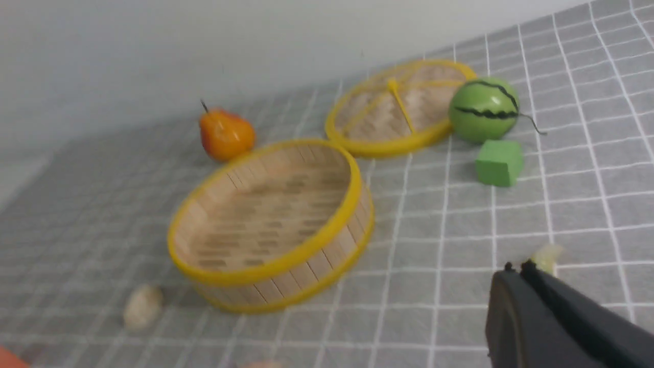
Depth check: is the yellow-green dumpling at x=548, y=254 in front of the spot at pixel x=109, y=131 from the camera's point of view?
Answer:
Yes.
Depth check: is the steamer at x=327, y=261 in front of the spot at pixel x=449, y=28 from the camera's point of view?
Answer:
Yes.
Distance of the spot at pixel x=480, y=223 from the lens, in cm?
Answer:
46.0 cm.
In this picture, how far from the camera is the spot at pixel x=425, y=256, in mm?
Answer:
453 mm.
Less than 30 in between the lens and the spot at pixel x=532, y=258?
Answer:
Yes.
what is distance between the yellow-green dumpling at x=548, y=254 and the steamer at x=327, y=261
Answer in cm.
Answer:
19.7 cm.
